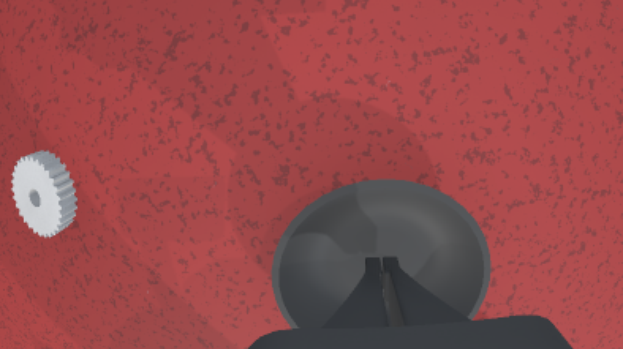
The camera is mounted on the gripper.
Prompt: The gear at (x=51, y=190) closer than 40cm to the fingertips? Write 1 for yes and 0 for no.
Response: 1

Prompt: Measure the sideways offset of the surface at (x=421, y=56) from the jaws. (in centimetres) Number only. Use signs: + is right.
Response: 1.5

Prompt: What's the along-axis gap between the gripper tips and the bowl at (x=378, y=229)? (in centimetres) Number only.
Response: 0.8

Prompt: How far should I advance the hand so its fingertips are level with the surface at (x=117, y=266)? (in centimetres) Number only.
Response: 1.5

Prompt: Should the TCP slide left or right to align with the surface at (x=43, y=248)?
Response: left

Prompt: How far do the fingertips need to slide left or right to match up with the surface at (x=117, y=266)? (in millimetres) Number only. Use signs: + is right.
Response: -142

